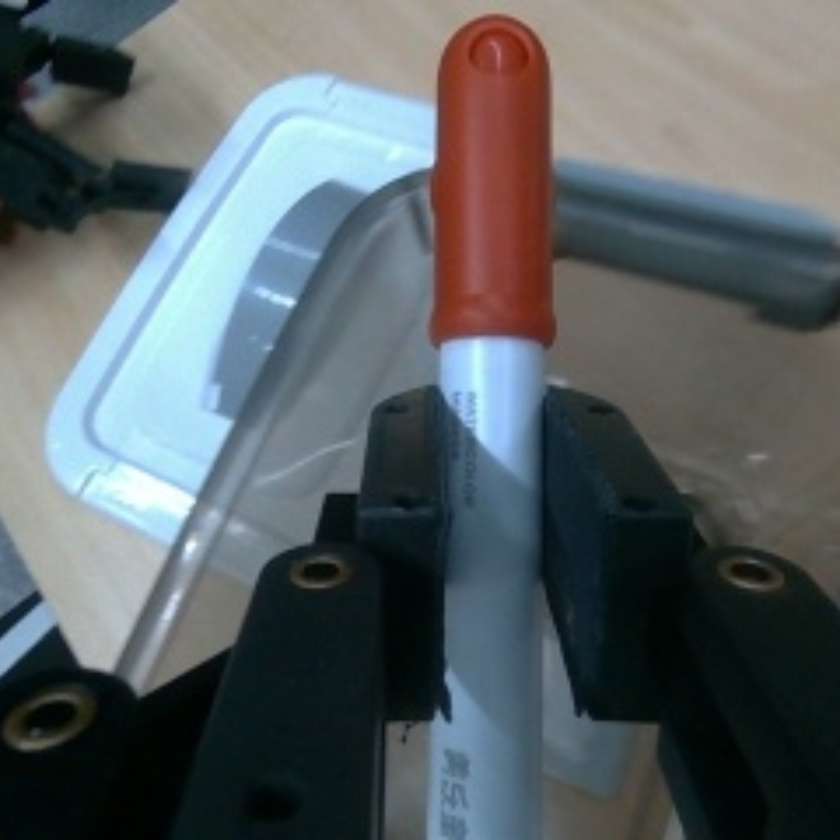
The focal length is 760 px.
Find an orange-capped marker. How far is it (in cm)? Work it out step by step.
Position in the image: (491, 176)
Opposite edges: (432, 182), (551, 182)
Size in the image = 551 - 432 = 119 px
Real size ≈ 1.7 cm
Depth = focal length × real size / size in the image = 760 × 1.7 / 119 = 10.9 cm
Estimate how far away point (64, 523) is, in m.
0.34
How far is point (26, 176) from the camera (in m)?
0.33
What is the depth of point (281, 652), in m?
0.06
